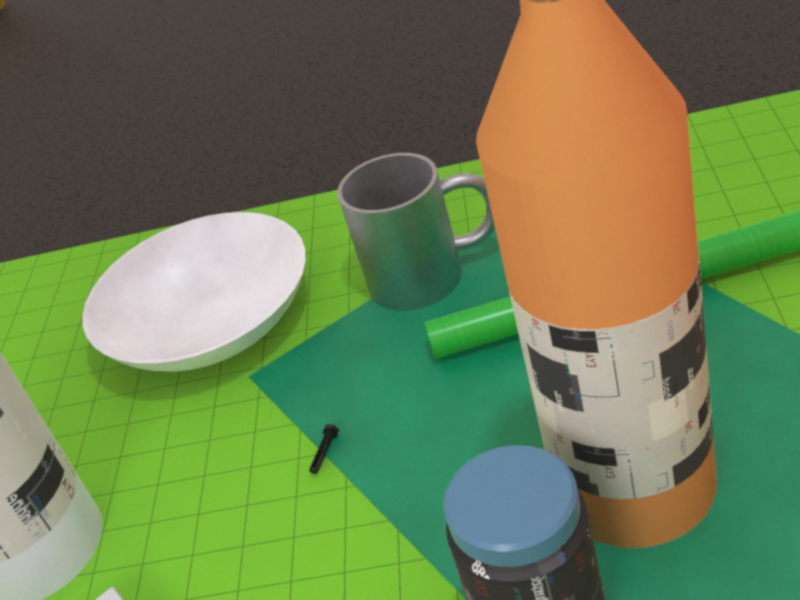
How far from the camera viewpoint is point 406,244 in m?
0.73

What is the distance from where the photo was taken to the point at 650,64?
436 millimetres

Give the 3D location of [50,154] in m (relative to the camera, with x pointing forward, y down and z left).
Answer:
(2.530, -0.337, 0.809)

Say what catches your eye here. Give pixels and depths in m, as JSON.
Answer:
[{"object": "mug", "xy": [409, 232], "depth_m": 0.722}, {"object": "bowl", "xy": [196, 292], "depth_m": 0.835}]

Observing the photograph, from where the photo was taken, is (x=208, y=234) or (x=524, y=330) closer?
(x=524, y=330)

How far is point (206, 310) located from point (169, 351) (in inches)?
1.81

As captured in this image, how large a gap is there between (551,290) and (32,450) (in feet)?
1.03

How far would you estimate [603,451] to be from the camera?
527mm

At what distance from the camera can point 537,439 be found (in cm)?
64.4

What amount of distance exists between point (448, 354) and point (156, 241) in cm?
26.6

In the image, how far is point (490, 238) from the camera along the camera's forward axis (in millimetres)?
805

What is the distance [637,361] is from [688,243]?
57mm

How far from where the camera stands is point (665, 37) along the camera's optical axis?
227.6cm

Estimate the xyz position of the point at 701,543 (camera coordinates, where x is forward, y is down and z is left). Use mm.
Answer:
(563, 125, -155)

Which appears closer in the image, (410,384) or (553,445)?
(553,445)

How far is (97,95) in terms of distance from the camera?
2.72 m

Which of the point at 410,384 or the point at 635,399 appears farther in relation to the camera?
the point at 410,384

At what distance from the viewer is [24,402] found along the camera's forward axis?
23.94 inches
